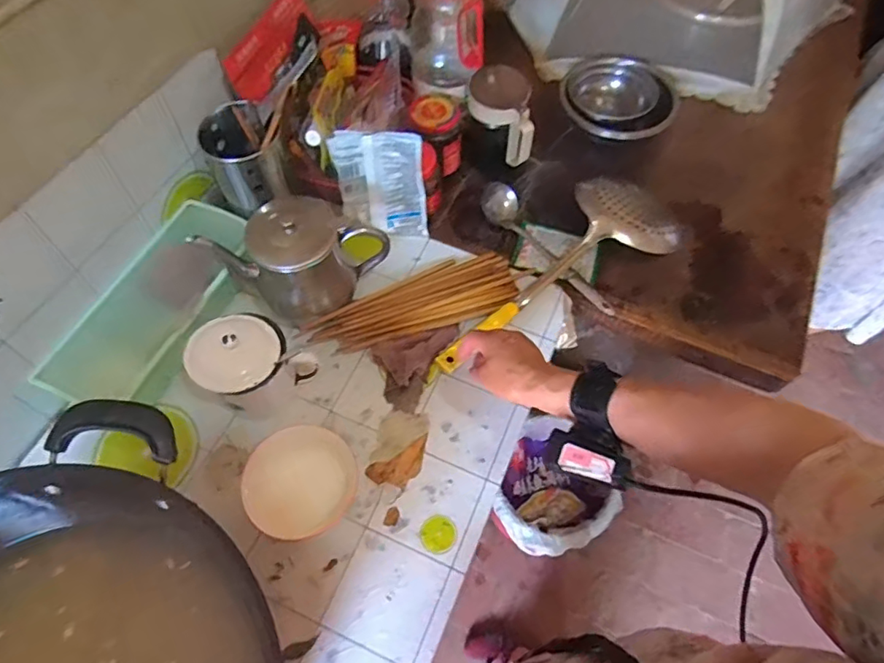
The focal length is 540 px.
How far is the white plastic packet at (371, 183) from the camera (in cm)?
72.0
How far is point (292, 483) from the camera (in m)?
0.56
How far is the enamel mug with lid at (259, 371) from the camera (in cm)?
61.1
